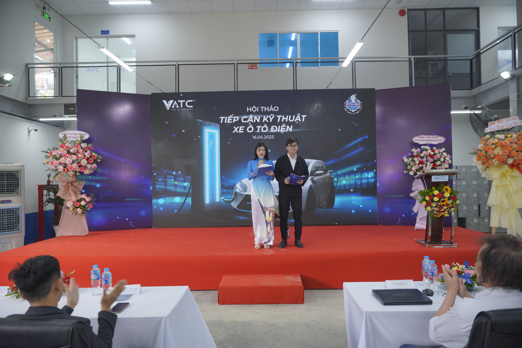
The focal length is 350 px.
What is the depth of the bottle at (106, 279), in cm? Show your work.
Opposite edges: (107, 267), (107, 291)
Actual size ≈ 16.7 cm
Size in pixels = 291 - 267 = 24 px
Depth = focal length · actual size / size in pixels = 350 · 16.7 / 24 = 243.5 cm
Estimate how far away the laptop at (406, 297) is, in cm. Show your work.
Opposite edges: (375, 297), (428, 297)
Actual size ≈ 36.6 cm
Size in pixels = 428 - 375 = 53 px
Depth = focal length · actual size / size in pixels = 350 · 36.6 / 53 = 241.7 cm
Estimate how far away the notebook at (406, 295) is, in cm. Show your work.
Opposite edges: (375, 297), (428, 297)
Actual size ≈ 36.6 cm
Size in pixels = 428 - 375 = 53 px
Depth = focal length · actual size / size in pixels = 350 · 36.6 / 53 = 241.7 cm
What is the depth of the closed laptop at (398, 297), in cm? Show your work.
Opposite edges: (375, 297), (428, 297)
Actual size ≈ 36.6 cm
Size in pixels = 428 - 375 = 53 px
Depth = focal length · actual size / size in pixels = 350 · 36.6 / 53 = 241.7 cm
